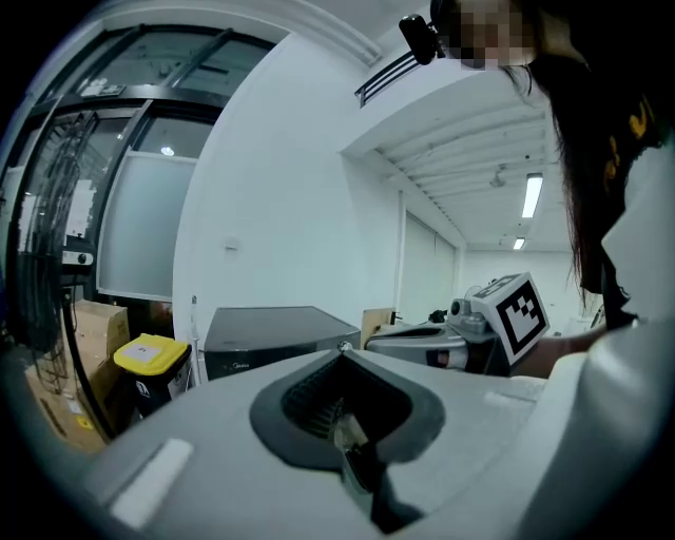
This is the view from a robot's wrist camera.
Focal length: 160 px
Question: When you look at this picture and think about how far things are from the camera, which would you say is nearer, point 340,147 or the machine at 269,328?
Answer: The machine at 269,328 is nearer the lens.

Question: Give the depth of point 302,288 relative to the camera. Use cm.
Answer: Looks like 127 cm.

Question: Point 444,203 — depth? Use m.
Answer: Depth: 2.36 m.

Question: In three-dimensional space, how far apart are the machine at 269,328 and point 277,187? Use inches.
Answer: They're about 40 in apart.

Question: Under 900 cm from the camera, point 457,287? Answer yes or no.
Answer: yes

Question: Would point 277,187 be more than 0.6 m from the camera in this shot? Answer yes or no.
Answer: yes

